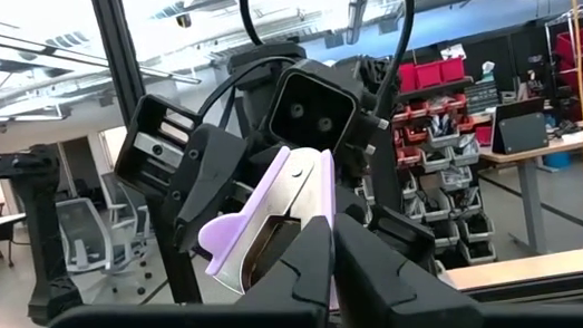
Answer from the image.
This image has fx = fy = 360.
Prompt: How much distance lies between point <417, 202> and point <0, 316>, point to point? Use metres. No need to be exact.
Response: About 3.63 metres

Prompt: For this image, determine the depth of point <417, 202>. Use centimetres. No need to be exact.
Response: About 214 centimetres

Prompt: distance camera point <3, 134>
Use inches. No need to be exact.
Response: About 178 inches

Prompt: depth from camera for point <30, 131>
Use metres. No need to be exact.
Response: About 4.56 metres

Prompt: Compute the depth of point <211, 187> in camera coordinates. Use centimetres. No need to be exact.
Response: About 17 centimetres

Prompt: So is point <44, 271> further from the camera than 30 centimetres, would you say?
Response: Yep

